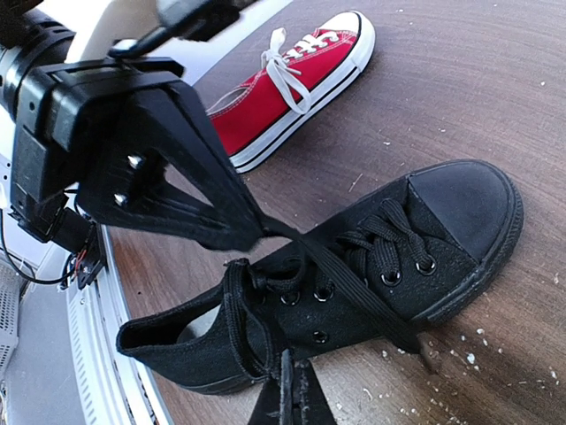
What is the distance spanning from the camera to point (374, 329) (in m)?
0.131

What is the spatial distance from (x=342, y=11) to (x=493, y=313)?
0.498 meters

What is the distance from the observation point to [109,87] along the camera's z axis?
84 millimetres

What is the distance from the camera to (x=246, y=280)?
5.48 inches

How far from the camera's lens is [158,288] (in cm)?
28.0

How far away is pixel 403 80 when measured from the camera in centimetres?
26.4

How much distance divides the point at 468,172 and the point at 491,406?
12.5cm

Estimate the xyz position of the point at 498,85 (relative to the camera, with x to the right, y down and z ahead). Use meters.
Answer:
(0.185, -0.110, 0.202)

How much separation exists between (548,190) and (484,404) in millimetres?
135

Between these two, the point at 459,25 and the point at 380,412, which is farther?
the point at 459,25

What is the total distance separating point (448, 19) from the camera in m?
0.283

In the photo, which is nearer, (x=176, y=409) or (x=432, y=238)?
(x=432, y=238)

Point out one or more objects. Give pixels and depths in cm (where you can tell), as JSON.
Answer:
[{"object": "red canvas sneaker", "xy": [266, 101], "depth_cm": 27.1}, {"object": "bench", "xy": [495, 80], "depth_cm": 20.6}, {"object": "taut black lace", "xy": [336, 279]}, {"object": "light black shoe", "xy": [460, 208], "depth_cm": 13.2}]

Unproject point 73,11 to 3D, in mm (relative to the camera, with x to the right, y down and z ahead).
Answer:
(-418, -388, 391)

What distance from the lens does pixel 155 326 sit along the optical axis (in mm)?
163

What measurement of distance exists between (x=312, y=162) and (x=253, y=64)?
0.301 m

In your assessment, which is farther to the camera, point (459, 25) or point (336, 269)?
point (459, 25)

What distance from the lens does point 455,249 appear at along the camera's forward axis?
0.123m
